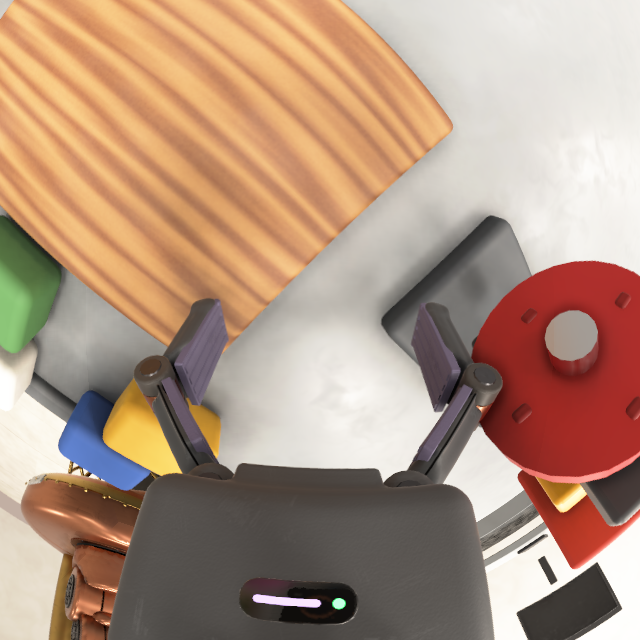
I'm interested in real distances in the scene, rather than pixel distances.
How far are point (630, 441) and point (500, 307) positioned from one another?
8.1 cm

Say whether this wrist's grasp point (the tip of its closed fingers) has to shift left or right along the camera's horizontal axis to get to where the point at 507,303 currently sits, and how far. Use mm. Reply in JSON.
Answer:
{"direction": "right", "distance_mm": 84}

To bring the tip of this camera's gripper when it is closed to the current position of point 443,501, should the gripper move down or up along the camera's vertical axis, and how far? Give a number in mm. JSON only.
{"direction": "down", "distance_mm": 33}

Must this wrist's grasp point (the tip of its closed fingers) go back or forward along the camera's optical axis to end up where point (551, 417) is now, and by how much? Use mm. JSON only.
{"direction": "back", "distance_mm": 62}

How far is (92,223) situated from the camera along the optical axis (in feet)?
0.410

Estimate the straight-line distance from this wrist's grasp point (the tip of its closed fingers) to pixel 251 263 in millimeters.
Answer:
52

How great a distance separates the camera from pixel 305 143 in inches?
5.06

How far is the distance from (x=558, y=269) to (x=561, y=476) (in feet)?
0.284

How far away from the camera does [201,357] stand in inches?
4.40

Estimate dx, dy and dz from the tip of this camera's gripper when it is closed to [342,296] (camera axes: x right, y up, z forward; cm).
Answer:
(1.5, 1.7, 5.9)

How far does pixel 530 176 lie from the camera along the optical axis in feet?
0.560

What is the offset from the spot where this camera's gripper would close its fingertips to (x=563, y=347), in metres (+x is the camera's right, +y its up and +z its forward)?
(0.080, -0.007, -0.061)

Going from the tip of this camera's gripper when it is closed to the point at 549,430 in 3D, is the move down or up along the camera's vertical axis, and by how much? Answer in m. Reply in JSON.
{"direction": "down", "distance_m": 0.034}

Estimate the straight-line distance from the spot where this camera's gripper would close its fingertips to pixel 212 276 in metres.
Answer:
0.066

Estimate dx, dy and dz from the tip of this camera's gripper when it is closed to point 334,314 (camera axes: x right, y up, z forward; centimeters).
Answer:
(1.0, 0.6, 6.5)

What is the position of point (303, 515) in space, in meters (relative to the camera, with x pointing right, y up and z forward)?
(-0.003, -0.035, 0.046)

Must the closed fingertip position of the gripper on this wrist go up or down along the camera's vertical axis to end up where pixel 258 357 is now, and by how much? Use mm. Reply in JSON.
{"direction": "down", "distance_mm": 25}

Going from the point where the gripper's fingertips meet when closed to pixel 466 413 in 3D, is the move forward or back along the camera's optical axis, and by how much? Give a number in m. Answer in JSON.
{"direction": "back", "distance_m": 0.056}

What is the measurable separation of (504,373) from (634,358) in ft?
0.172

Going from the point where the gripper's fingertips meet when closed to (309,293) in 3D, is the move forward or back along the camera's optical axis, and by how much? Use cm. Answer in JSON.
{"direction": "forward", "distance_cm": 5.4}
